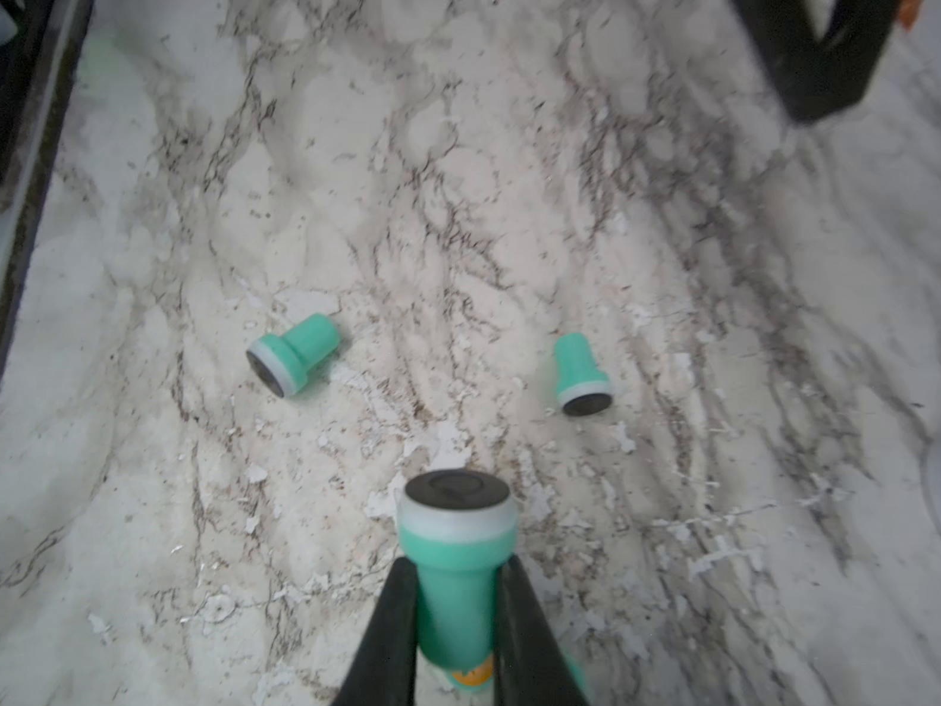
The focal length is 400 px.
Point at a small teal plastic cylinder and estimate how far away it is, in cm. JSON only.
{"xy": [456, 568], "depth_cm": 8.1}
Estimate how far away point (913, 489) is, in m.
0.220
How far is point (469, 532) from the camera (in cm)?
8.2
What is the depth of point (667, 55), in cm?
31.5
